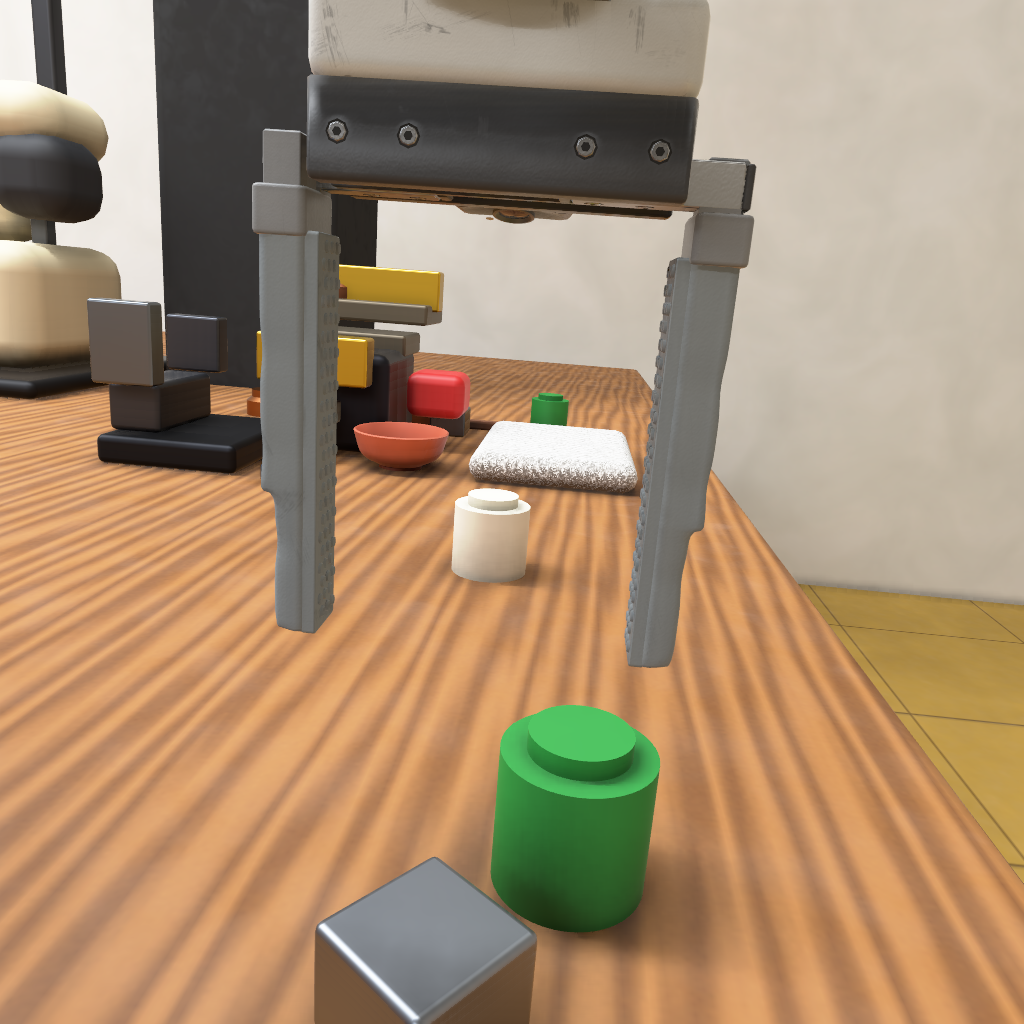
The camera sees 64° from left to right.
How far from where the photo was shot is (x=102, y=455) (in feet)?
2.981

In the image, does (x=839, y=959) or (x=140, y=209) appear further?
(x=140, y=209)

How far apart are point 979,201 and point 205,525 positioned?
2921 millimetres

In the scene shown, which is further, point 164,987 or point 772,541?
point 772,541

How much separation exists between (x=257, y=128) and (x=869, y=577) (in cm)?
261.0

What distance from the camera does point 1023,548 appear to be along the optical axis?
3012mm

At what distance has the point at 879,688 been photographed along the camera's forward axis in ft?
7.498

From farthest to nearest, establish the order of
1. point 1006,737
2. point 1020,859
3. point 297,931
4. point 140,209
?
1. point 140,209
2. point 1006,737
3. point 1020,859
4. point 297,931

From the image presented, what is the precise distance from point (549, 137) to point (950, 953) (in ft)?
1.012

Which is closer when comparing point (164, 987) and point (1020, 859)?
point (164, 987)

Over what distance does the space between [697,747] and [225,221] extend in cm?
142.7

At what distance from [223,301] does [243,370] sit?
13.3 cm

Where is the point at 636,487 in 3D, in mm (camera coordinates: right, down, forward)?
(152, -30, 992)

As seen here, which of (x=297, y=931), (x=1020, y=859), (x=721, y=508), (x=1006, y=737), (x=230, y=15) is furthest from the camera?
(x=1006, y=737)

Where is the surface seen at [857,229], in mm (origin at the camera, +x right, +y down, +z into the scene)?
(1182, -967, 2781)

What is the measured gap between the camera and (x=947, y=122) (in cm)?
267.6

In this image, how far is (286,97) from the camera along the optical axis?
1.451m

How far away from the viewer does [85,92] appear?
9.433 ft

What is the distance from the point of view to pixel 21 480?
2.688ft

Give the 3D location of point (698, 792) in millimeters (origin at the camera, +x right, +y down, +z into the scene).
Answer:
(87, 131, 380)

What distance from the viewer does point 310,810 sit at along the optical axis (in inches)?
13.65

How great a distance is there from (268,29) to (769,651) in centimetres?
142.1

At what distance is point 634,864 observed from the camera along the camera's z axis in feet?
0.964
